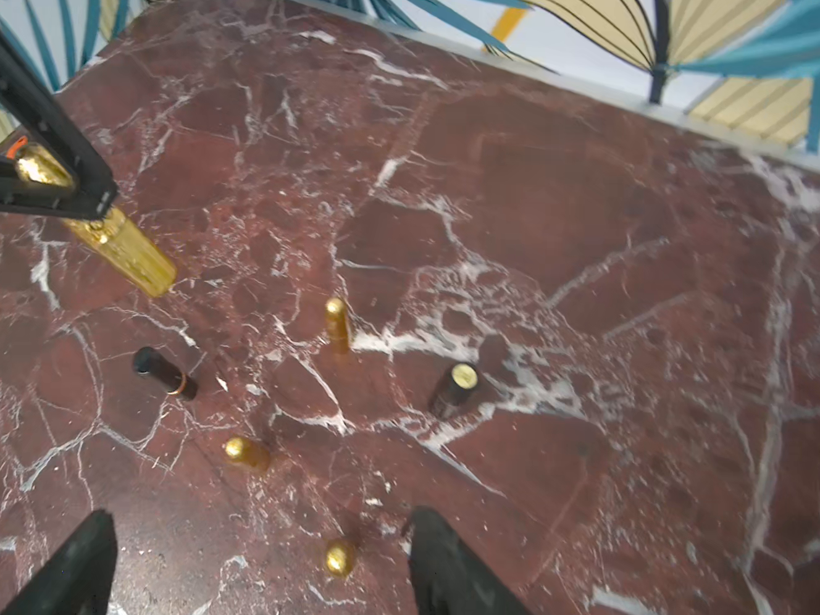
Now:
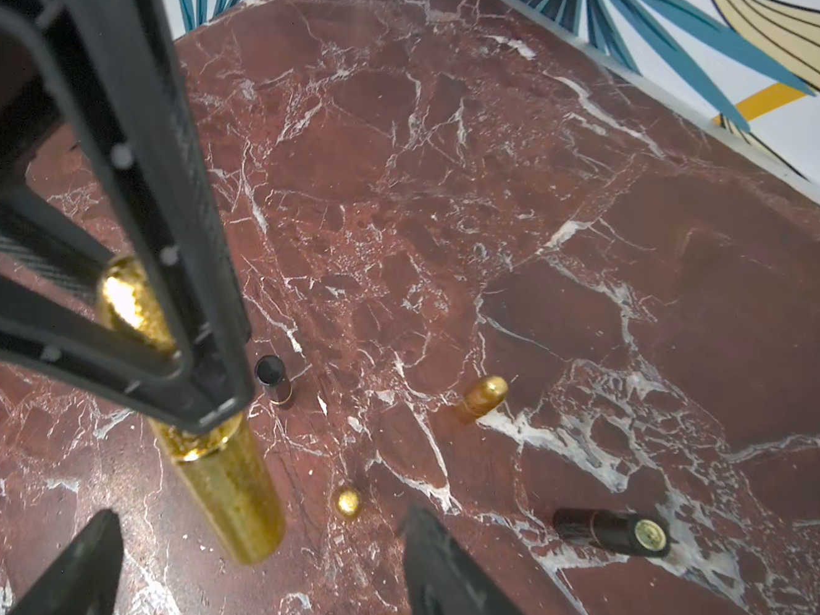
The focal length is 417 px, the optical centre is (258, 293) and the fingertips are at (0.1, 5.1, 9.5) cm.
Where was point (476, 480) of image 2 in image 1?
[361, 398]
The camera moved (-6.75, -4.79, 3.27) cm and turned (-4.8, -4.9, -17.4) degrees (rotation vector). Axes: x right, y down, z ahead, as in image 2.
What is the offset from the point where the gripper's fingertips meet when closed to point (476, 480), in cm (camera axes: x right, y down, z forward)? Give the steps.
Match in image 1: (361, 398)
Lens distortion: small
Without the rotation = (361, 398) rotated by (4.8, 4.9, 17.4) degrees = (365, 395)
Parallax in x = 365 − 476 = -111 px
Pixels from centre = 365 − 258 = 107 px
Depth = (focal length × move right − pixels from centre × move ahead) / parallax = (417 × (-6.75) − 107 × 3.27) / (-111) = (-2814.75 − 349.89) / (-111) = -3164.64 / (-111) = 28.5 cm
Right of the camera ≈ 15.0 cm
Down from the camera ≈ 12.0 cm
From the fingertips = (right, down, depth) − fingertips = (15.0, 12.0, 28.5) − (0.1, 5.1, 9.5) = (14.9, 6.9, 19.0) cm
If I closed now, would that point be between the fingertips? no
